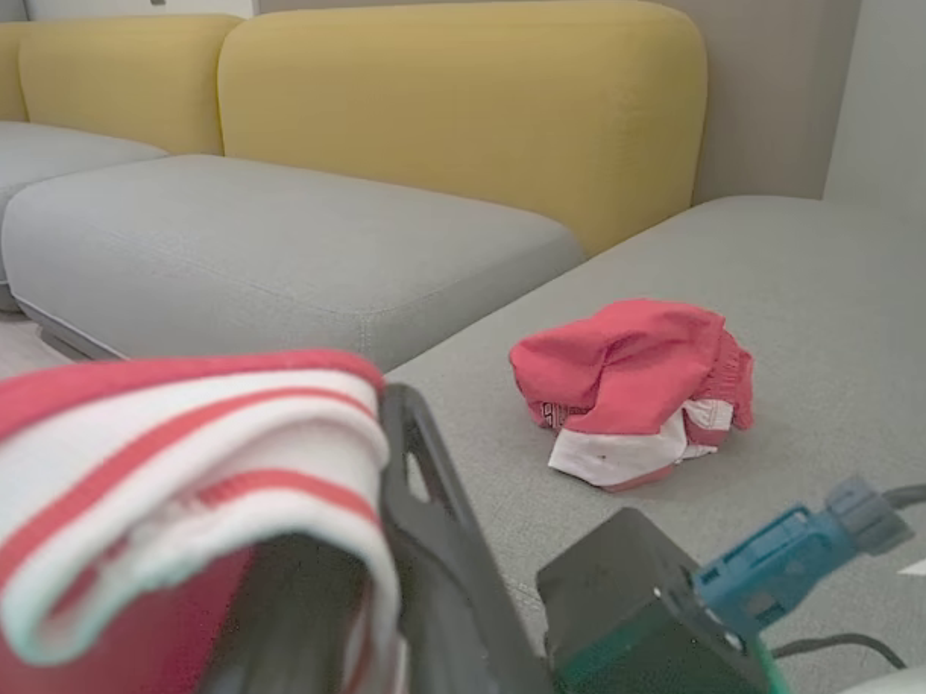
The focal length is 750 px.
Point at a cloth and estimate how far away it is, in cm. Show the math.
Position in the image: (633, 375)
Opposite edges: (547, 427), (743, 348)
Size in the image = sqrt((743 - 547)^2 + (427 - 348)^2) = 211 px
Real size: about 14.8 cm
Distance from the camera = focal length * real size / size in the image = 750 * 14.8 / 211 = 52.6 cm
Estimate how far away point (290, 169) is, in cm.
156.5
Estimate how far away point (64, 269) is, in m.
1.427
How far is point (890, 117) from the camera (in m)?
1.367
